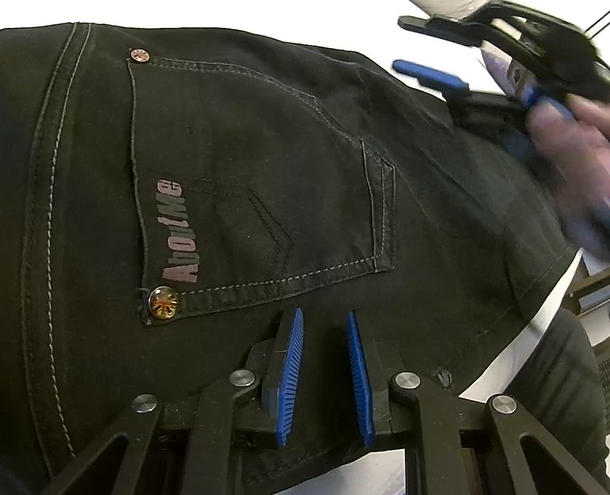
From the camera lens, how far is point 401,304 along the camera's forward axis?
141 millimetres

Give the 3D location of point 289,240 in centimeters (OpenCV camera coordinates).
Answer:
(-0.6, -0.3, 12.6)

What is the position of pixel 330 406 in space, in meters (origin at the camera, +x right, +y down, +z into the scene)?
(0.009, 0.058, 0.107)

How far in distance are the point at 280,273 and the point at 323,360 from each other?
0.04 meters

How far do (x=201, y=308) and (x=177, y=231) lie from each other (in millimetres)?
28

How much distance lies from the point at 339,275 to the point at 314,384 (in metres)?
0.05

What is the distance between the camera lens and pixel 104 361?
0.08 metres

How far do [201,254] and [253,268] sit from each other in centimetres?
2.0

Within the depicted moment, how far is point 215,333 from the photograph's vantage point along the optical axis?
101 mm

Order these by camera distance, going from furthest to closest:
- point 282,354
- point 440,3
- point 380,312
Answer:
point 440,3
point 380,312
point 282,354

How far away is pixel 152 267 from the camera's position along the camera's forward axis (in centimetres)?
9.7

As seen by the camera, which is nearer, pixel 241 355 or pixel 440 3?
pixel 241 355

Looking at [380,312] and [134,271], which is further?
[380,312]

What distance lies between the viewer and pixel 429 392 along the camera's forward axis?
6.9cm

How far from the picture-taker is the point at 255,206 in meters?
0.12

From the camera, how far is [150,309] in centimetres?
9.3

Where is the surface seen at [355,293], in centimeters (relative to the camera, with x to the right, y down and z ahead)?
(2.1, 1.9, 13.3)

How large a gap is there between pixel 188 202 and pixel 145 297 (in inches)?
1.50

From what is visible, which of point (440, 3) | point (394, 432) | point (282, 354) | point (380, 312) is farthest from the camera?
point (440, 3)

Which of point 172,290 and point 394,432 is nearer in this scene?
point 394,432

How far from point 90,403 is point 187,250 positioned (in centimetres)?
6.1

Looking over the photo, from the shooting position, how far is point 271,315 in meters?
0.11

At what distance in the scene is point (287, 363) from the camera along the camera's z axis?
0.08 m
